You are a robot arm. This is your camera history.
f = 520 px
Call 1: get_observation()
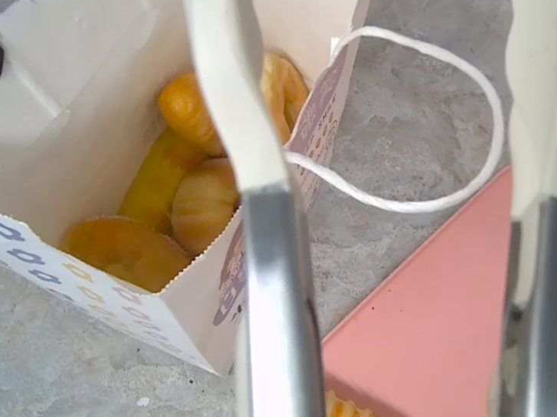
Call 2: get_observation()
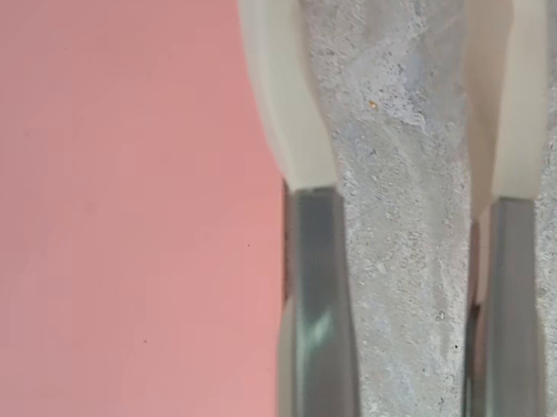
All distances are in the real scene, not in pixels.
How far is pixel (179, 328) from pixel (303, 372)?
Close to 22.7 centimeters.
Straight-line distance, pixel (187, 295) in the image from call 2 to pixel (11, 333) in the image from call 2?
Around 9.1 centimeters, point to point.
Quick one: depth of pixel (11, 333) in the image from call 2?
Estimated at 31.1 centimeters.
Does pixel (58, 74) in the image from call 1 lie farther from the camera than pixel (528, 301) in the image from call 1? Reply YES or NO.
YES
